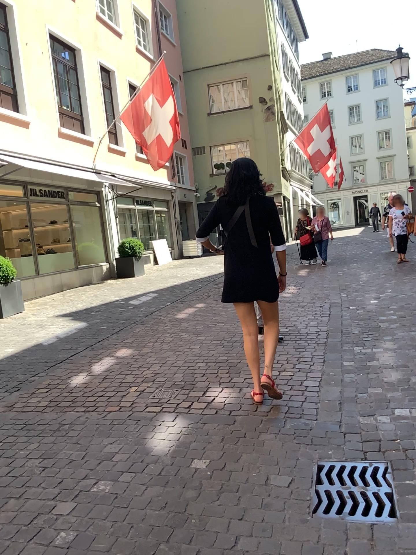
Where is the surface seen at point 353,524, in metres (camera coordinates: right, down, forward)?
(0.62, 1.06, 1.98)

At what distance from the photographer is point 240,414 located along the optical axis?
3.16m

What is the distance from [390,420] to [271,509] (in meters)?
1.14

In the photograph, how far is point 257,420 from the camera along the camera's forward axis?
9.98ft

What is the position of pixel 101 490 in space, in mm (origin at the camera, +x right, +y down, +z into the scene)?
(-543, 1085, 2348)

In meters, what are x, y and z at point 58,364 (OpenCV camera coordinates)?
(-1.58, 0.93, 4.88)

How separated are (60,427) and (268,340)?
5.13ft

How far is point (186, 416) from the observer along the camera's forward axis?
3.18 m

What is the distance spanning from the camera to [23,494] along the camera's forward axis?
7.77 feet

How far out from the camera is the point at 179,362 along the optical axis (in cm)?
449

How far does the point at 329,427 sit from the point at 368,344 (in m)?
1.75

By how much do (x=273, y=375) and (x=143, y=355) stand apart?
1563mm

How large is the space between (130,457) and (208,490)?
0.58 metres

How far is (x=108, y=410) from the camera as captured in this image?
11.2ft

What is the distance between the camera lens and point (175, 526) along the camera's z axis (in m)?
2.02

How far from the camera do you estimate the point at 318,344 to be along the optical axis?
4.66 meters

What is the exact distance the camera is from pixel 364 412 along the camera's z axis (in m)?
3.04
